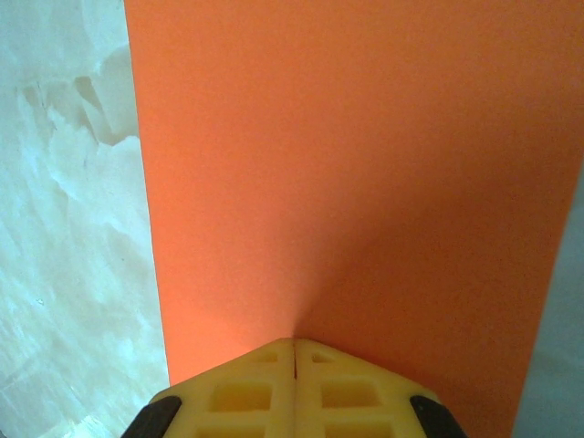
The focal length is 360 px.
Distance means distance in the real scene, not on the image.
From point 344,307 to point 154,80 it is 8 cm.
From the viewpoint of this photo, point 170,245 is 11 cm away.
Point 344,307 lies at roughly 8 cm from the camera.
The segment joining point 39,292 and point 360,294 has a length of 17 cm.
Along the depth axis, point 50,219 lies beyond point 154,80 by 5 cm.
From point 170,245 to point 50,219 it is 8 cm.
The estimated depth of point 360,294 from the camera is 8 cm.
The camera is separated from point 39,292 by 18 cm.
